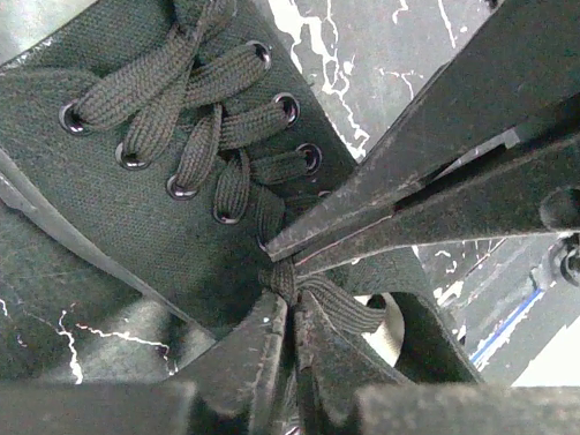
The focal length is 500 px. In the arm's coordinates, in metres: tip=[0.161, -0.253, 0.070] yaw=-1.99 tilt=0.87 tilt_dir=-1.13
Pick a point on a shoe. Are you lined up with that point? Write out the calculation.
Shoe: pixel (144, 132)
Going straight down, the gripper lands at: (265, 285)
Gap right in the image ≈ -0.036 m
Gap up in the image ≈ 0.049 m
Image right, in the arm's axes = (cos(yaw), sin(yaw)) = (cos(-1.99), sin(-1.99)) = (-0.407, -0.913)
Image up, in the arm's axes = (-sin(yaw), cos(yaw)) = (0.913, -0.407)
Move = gap right × image right + gap up × image up = -0.036 × (-0.407, -0.913) + 0.049 × (0.913, -0.407) = (0.059, 0.013) m
Goal = tip + move = (0.161, -0.253) + (0.059, 0.013) = (0.220, -0.240) m
Length of the move = √(0.059² + 0.013²) = 0.060 m
Lined up (within 0.02 m)? 0.060 ≥ 0.02, so no
